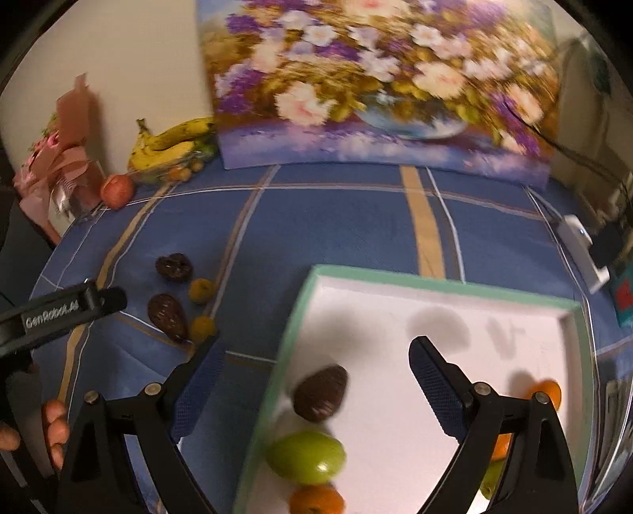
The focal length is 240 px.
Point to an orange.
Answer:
[316,500]

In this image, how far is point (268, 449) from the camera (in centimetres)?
12.2

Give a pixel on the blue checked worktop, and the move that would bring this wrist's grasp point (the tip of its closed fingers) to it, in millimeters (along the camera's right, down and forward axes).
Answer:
[336,229], offset (21, -80, 124)

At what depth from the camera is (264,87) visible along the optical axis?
274 mm

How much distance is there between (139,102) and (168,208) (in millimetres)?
308

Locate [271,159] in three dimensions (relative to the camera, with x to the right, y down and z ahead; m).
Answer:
(-0.070, -0.178, 0.354)

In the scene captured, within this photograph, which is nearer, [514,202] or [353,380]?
[353,380]

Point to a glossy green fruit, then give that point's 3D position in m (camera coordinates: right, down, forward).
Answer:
(306,457), at (-0.005, 0.109, 0.111)

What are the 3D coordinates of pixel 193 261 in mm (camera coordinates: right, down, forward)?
(-140, -11, 253)

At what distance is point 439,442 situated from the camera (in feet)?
0.41

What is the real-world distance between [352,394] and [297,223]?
0.603ft

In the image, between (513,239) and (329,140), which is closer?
(513,239)

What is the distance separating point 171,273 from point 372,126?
31.9cm

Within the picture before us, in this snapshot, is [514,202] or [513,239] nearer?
[513,239]

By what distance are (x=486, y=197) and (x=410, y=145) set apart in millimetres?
133

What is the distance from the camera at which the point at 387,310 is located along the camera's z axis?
0.639 feet

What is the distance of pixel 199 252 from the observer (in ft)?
0.86

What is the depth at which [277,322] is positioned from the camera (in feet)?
0.66

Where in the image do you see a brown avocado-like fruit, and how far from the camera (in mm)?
(321,394), 138 mm

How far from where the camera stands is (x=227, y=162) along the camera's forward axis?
1.200ft

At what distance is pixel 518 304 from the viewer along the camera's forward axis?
164 millimetres

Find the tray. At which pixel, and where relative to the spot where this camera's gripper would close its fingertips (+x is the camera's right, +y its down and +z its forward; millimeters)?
[434,282], offset (95, -28, 49)
